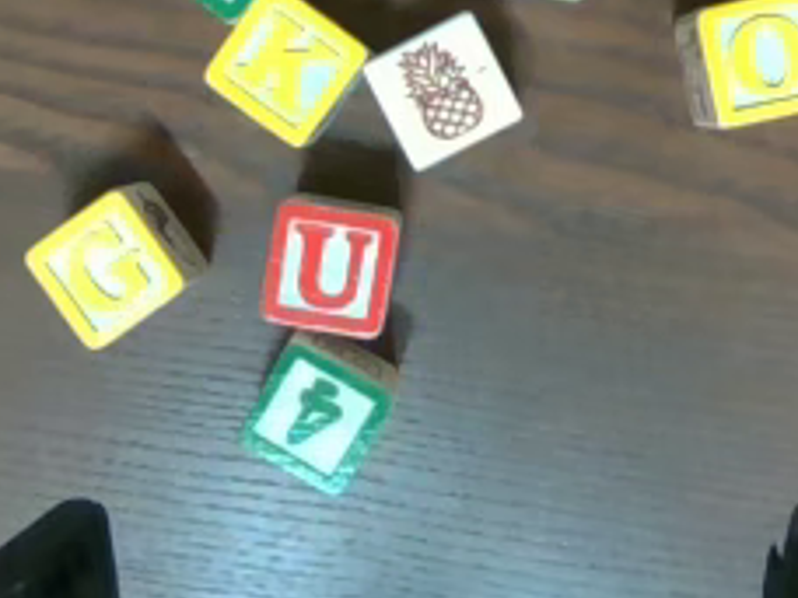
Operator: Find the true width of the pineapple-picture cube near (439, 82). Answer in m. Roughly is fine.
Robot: That'd be about 0.03m.
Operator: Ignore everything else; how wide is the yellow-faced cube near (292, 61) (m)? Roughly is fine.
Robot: roughly 0.03m
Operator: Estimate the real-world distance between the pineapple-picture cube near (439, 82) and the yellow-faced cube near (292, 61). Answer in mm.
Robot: ~36mm
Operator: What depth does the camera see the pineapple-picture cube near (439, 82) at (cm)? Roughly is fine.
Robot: It's roughly 28cm from the lens.
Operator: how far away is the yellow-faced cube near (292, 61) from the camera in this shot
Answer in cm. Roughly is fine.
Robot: 28cm.
